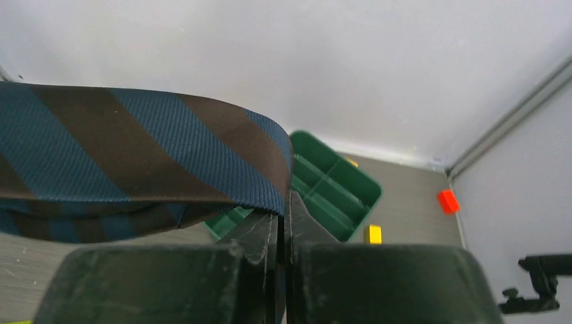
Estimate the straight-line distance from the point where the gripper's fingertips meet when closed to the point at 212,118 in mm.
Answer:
52

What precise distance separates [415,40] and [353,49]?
0.364 feet

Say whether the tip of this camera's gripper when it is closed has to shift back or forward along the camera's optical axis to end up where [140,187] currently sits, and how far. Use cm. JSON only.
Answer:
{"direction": "back", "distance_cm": 4.3}

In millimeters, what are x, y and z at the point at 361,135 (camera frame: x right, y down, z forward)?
(187, -70, 737)

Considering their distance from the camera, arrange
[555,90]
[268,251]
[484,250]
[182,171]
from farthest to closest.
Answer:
[484,250] → [555,90] → [182,171] → [268,251]

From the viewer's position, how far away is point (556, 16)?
0.465 metres

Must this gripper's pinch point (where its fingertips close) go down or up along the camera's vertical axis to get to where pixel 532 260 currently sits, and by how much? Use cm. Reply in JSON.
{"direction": "down", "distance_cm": 13.1}

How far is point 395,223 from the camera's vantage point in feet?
2.162

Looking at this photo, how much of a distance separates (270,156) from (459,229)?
0.703 meters

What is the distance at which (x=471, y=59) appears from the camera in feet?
1.778

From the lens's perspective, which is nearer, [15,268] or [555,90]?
[15,268]

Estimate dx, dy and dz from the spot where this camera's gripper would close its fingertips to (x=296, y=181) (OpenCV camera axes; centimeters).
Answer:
(2.2, 2.4, 47.9)

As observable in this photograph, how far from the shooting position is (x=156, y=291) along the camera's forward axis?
0.100ft

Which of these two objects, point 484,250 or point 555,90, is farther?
point 484,250

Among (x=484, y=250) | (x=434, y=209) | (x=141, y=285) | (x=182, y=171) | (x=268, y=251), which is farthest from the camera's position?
(x=434, y=209)

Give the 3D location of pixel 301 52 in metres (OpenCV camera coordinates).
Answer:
(0.027, -0.219, 0.577)

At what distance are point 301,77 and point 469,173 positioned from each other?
0.486 m

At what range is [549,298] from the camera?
16.35 inches

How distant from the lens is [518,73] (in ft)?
1.805

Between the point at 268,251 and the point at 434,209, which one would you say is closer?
the point at 268,251

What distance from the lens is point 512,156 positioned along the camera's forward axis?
24.06 inches

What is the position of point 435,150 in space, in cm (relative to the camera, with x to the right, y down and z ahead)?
(38.0, -3.3, 74.7)

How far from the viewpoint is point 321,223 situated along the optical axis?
23.31 inches

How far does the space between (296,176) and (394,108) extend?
0.270 meters

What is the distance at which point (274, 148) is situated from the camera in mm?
129

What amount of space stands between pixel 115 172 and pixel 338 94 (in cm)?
58.8

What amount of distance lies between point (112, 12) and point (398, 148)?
70.9 cm
